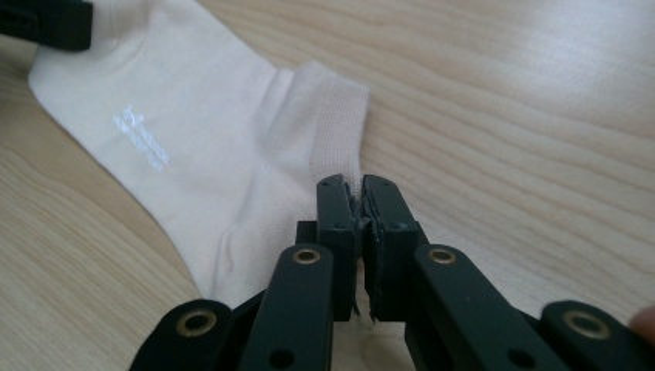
Query: how far away is the sock at (223,163) from the camera in this shot
Result: 117 millimetres
Query: What's the range from the camera to the spot at pixel (39,156)?
Result: 144 millimetres
Query: How much farther from the camera is the spot at pixel (422,67) than the spot at pixel (556,237)?
Result: 37 millimetres
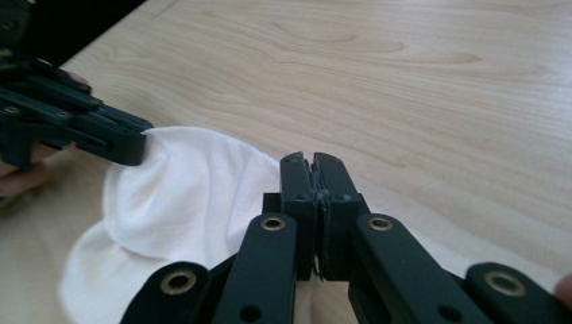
Query: how far away is the spot at pixel (220,49) from the camera in this shot
Result: 297 millimetres
Query: What's the range from the camera to the spot at pixel (495,135)?
Result: 155 millimetres
Query: How much farther from the camera is the spot at pixel (123,226) than the spot at pixel (533,110)?
Result: 28 millimetres
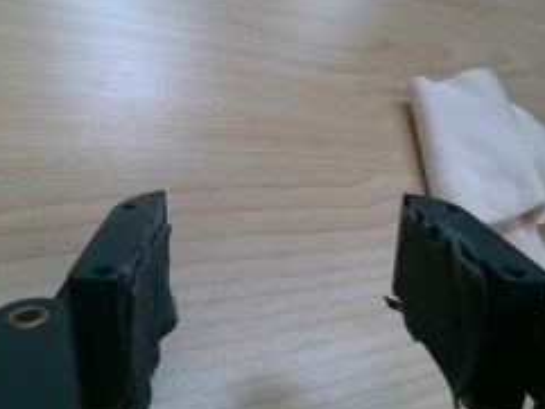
Query: how far away is the crumpled sock at (512,166) from the camera in this shot
Result: 198 millimetres
Query: What's the range from the camera to the spot at pixel (249,312)?
Result: 128 millimetres
Query: How much farther from the camera is the spot at pixel (403,157) than the spot at pixel (238,254)?
Result: 62 millimetres
